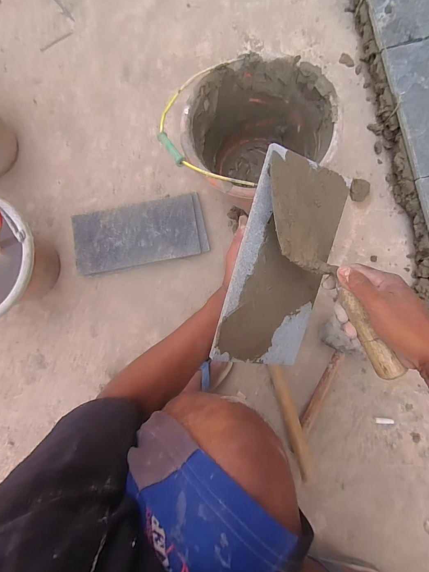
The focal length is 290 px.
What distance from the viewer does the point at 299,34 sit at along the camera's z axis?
27.54 inches

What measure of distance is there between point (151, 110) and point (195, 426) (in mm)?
772

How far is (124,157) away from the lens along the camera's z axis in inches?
28.89

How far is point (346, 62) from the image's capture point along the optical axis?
682 mm

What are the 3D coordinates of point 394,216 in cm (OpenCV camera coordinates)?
(41.0, -16.0, 64.3)

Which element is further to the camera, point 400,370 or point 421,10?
point 421,10

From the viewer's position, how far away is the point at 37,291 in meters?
0.73

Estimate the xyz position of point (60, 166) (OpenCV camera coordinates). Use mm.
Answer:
(-410, -320, 757)

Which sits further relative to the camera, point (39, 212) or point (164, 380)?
point (39, 212)

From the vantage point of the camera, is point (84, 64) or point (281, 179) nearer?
point (281, 179)

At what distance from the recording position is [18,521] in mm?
169

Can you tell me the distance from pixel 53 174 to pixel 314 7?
2.643ft

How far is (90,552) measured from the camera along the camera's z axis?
0.17 meters

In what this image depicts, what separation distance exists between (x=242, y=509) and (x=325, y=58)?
90.7 centimetres

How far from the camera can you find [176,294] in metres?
0.70

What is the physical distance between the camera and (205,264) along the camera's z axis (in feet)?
2.26

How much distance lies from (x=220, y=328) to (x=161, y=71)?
72.9 centimetres

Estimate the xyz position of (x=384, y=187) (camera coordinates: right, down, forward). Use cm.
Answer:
(39.3, -22.9, 65.1)

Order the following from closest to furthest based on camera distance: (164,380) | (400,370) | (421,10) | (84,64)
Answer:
(400,370) → (164,380) → (421,10) → (84,64)

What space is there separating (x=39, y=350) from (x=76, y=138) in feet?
1.84

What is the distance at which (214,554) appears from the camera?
17.9 centimetres

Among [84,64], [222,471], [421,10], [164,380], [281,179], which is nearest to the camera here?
[222,471]

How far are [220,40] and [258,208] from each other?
65.0cm
